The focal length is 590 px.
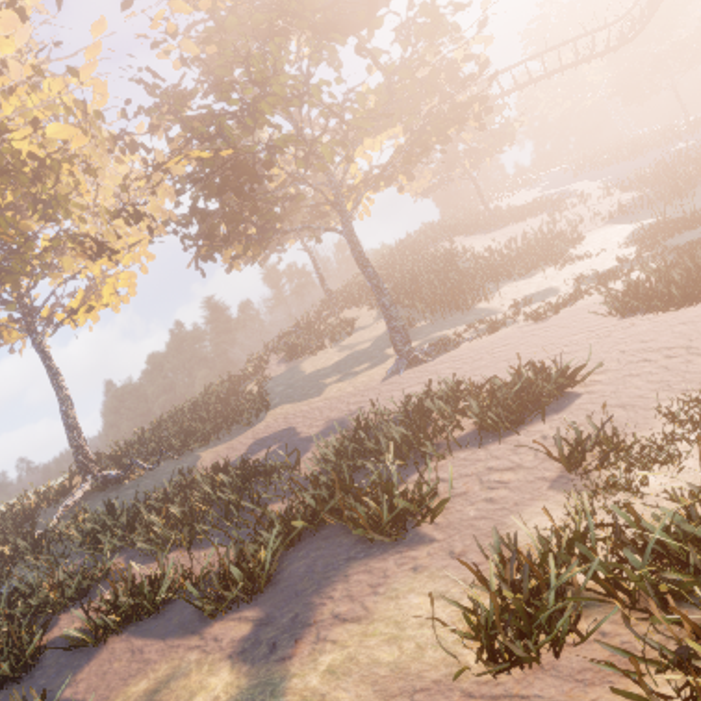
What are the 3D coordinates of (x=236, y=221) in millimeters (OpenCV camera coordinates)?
(-4868, -5249, 24659)

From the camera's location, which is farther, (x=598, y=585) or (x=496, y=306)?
(x=496, y=306)

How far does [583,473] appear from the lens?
11.3 m

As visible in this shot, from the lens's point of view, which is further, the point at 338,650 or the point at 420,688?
the point at 338,650

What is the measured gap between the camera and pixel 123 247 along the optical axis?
26.7 metres

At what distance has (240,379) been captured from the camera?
3512 cm

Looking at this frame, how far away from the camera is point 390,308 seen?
26.6 m

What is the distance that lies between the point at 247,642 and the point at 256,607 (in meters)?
1.09

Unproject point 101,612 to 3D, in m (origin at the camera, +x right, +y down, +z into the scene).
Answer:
(-5.31, 5.60, 11.51)

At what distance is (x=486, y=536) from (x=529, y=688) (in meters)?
3.72

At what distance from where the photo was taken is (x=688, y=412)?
1277 centimetres

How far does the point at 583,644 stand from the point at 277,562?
559 centimetres

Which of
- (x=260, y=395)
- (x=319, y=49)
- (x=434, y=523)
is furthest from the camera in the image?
(x=260, y=395)

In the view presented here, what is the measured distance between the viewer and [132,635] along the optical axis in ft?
34.8

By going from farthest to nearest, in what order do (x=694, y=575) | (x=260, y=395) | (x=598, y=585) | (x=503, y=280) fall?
(x=503, y=280), (x=260, y=395), (x=598, y=585), (x=694, y=575)

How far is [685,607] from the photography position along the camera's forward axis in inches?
276

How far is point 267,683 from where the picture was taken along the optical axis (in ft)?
25.3

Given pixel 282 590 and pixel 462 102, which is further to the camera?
pixel 462 102

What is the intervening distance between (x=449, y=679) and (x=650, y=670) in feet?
6.72

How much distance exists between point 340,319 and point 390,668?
32659mm

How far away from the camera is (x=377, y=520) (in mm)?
11159

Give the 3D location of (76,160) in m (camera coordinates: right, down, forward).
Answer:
(-12.15, -8.34, 25.39)

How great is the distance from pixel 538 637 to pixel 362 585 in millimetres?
3202
